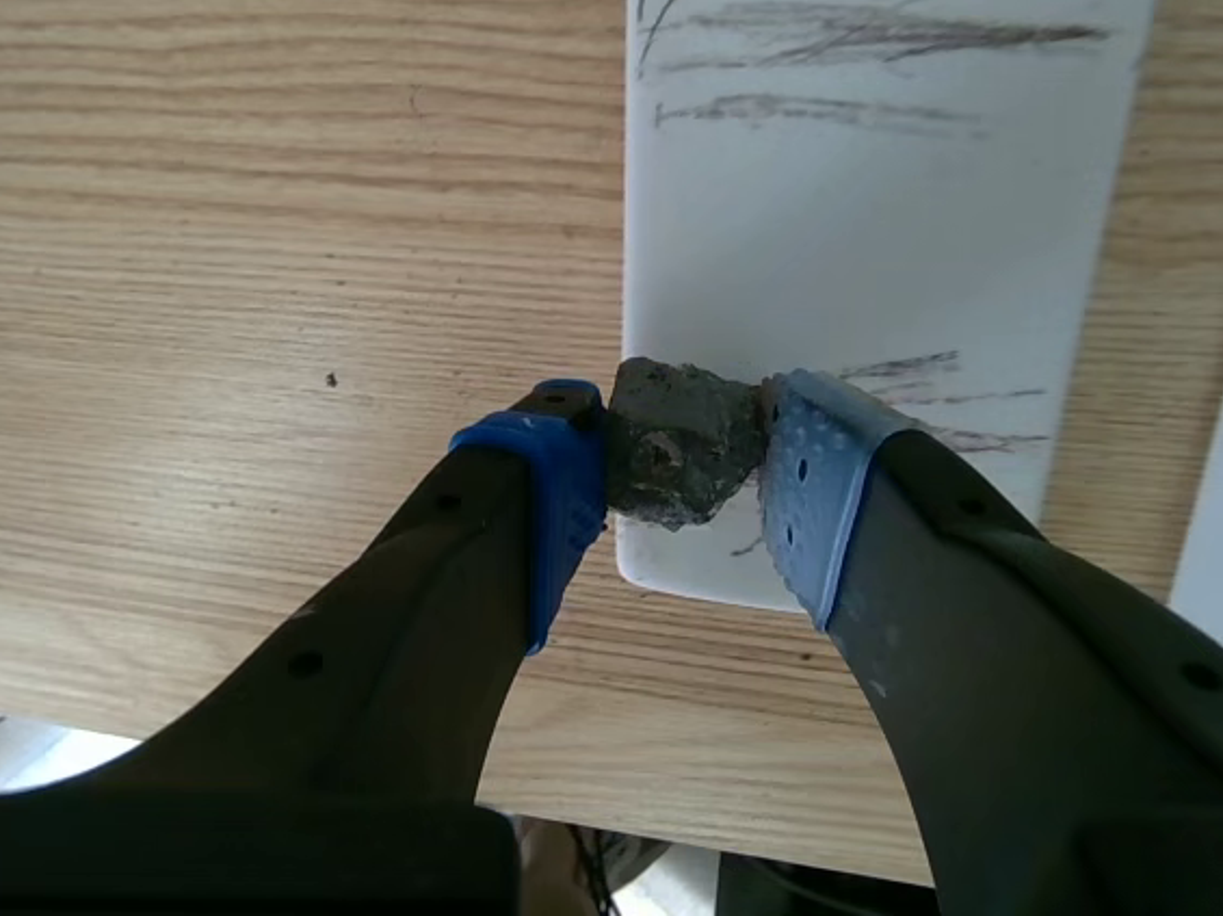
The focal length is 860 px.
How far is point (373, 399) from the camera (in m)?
0.151
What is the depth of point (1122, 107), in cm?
10.0
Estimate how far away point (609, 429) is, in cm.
13.1
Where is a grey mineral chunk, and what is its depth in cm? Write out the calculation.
Location: (682, 434)
Endpoints: (606, 431), (758, 465)
Apparent size = √((758 − 606)² + (465 − 431)²) = 156 px
Real size ≈ 2.4 cm
Depth = focal length × real size / apparent size = 860 × 2.4 / 156 = 13.2 cm
